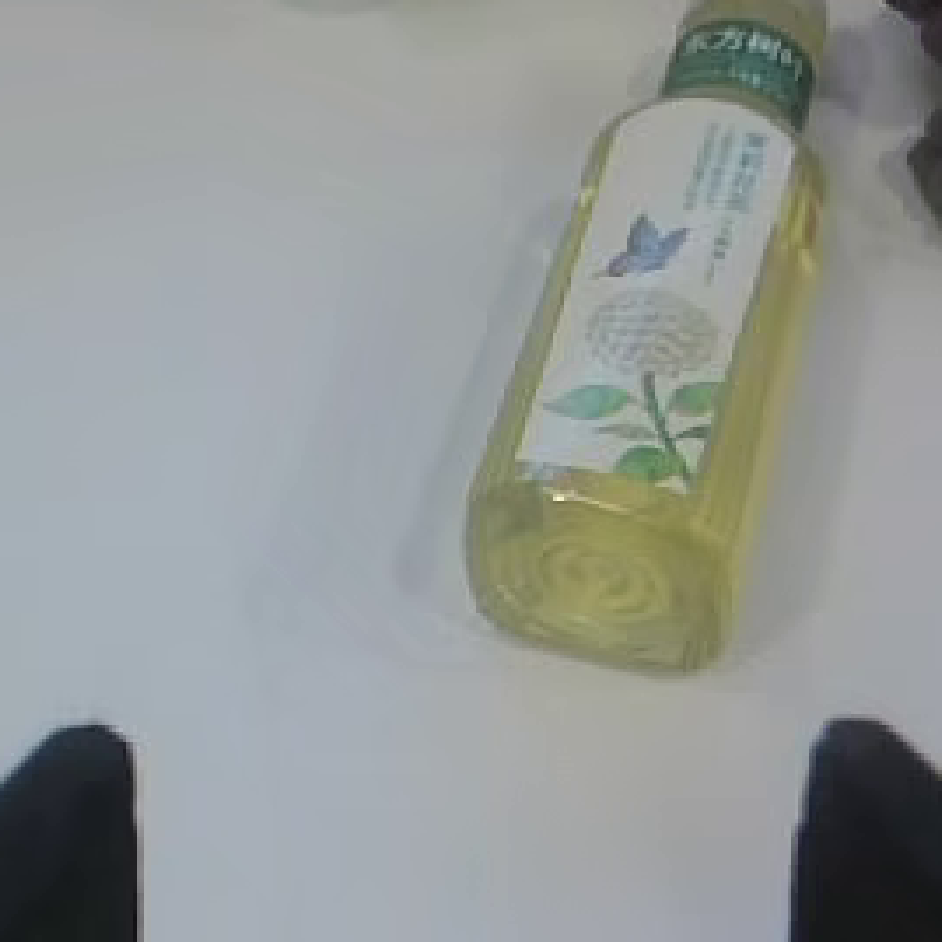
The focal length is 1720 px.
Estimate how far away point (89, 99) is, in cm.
52.8
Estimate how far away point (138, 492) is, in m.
0.435
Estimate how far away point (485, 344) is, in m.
0.460
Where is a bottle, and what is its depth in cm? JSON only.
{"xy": [628, 453], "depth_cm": 35.8}
